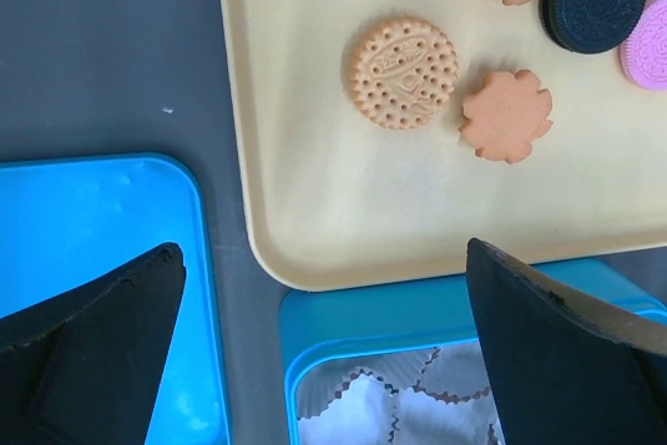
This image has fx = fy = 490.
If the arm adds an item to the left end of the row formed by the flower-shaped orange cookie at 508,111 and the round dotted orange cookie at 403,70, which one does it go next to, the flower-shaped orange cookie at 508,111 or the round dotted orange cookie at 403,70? the round dotted orange cookie
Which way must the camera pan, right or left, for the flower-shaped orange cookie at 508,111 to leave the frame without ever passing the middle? left
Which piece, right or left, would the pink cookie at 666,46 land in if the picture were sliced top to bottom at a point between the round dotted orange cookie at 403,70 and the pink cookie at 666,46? right
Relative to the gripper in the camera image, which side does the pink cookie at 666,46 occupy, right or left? right
